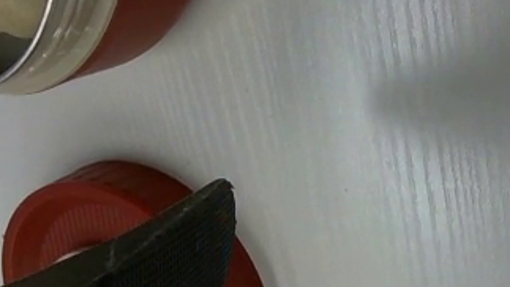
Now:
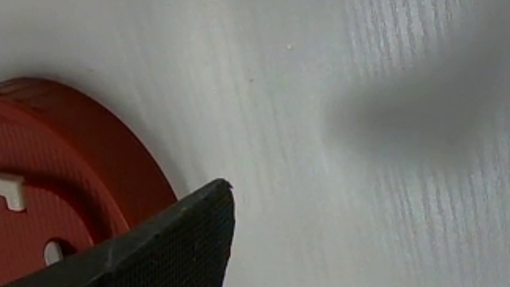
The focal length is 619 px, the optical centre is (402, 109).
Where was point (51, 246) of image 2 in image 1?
out of view
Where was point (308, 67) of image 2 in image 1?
[402, 185]
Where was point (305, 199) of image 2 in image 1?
out of view
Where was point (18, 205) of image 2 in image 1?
hidden
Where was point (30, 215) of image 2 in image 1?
out of view
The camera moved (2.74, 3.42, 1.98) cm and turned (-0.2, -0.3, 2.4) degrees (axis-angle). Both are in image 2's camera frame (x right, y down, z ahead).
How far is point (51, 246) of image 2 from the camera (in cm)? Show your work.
In image 1: out of view, so can't triangulate
Estimated depth ≈ 20.4 cm
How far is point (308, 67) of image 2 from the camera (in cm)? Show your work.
In image 1: (402, 185)
Lens distortion: small
Without the rotation = (402, 185) rotated by (0.2, 0.3, -2.4) degrees = (408, 183)
Shift in y = 183 - 67 = 116 px
Pixels from centre = 183 - 109 = 74 px
Depth = (focal length · move down - pixels from centre · move ahead) / shift = (619 · 3.42 - 74 · 1.98) / 116 = (2116.98 - 146.52) / 116 = 1970.46 / 116 = 17.0 cm
